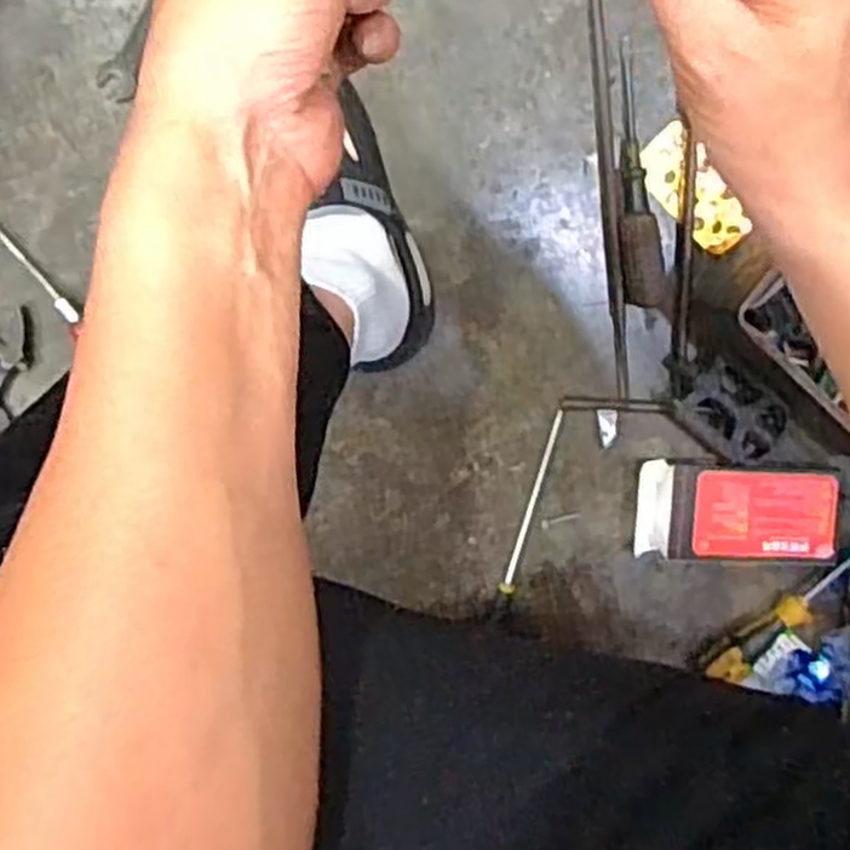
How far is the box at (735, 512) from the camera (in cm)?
81.7
